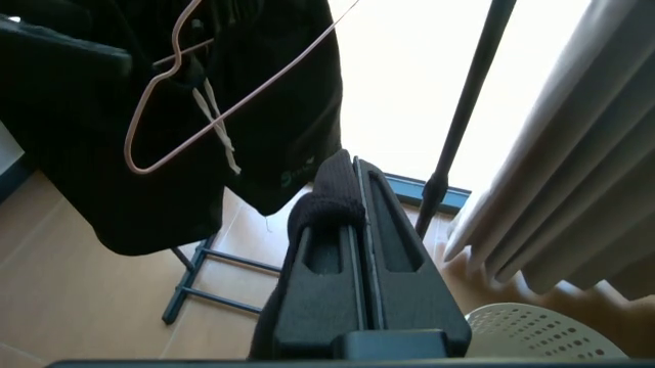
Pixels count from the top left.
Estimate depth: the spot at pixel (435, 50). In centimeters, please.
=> 96.4 cm
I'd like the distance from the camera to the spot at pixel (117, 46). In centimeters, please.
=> 38.5 cm
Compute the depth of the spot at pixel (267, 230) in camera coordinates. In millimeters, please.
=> 1419 mm
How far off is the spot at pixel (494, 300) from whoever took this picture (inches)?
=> 47.9 in
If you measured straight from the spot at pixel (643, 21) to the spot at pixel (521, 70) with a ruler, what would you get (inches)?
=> 16.2 in
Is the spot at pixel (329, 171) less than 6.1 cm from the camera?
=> no
